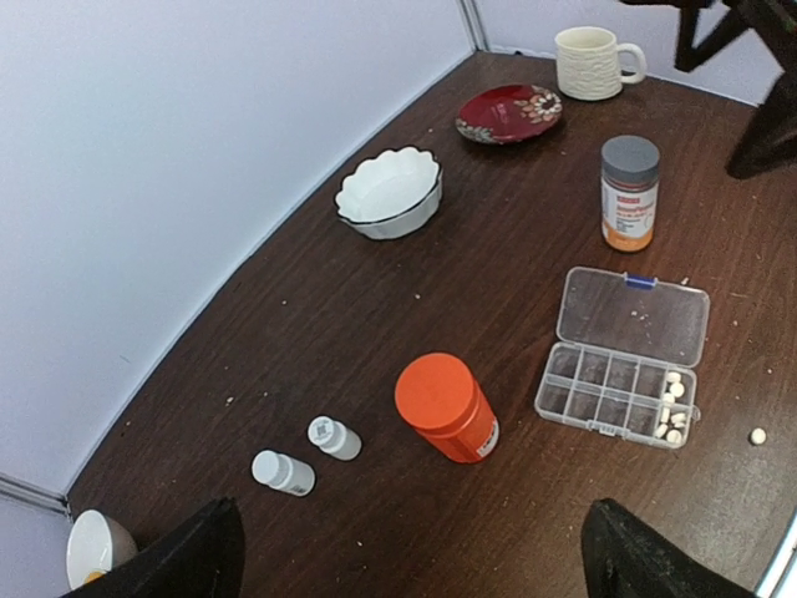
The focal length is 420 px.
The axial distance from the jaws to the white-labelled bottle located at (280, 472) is 17.7 cm.
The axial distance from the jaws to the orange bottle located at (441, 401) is 14.6 cm.
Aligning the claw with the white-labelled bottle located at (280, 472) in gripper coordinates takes 11.2 cm left and 17.2 cm down.
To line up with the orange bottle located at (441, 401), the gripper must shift right.
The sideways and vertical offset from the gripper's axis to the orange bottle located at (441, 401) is 1.7 cm right and 6.9 cm down.
